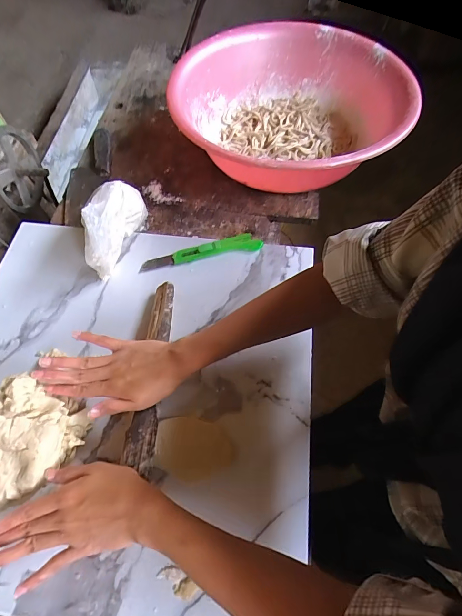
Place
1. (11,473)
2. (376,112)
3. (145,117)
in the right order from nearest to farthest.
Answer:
(11,473) < (376,112) < (145,117)

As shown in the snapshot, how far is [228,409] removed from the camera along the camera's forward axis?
0.425 meters

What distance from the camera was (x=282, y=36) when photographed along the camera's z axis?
0.692 m

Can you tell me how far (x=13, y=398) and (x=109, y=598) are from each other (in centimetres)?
22.9

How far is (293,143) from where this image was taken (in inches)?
24.91

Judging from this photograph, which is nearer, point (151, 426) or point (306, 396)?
point (151, 426)

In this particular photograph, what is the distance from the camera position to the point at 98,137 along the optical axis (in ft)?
2.244

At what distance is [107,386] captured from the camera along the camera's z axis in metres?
0.385

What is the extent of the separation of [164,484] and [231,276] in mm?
296

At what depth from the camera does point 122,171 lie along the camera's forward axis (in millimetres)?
662

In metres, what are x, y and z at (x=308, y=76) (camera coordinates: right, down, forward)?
(0.161, -0.481, 0.692)

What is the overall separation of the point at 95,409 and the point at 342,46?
2.536ft

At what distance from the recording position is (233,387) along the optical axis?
17.25 inches

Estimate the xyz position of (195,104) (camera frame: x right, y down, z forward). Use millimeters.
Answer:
(-65, -377, 619)

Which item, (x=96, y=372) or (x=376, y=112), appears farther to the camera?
(x=376, y=112)

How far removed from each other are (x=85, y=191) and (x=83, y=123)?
1767mm

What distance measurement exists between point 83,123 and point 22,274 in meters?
1.903

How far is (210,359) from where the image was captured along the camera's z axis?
38.6 cm

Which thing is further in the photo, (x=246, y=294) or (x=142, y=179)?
(x=142, y=179)

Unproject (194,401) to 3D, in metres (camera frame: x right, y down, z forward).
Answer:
(-0.047, 0.121, 0.431)

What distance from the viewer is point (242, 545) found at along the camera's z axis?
29.3 centimetres

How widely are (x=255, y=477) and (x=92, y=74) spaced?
7.585 ft

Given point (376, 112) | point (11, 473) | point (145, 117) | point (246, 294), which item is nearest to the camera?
point (11, 473)
